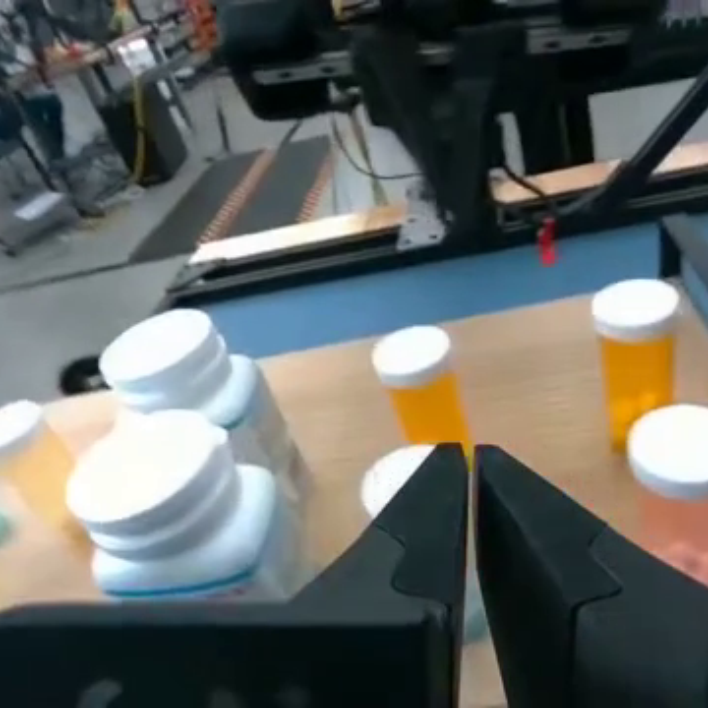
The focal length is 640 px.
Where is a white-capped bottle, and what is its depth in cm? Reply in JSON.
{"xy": [183, 514], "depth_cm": 16.4}
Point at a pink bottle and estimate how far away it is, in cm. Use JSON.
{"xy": [687, 441], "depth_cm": 15.4}
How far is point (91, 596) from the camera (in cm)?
23.7
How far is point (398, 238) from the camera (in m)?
0.739
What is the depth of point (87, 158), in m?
4.152
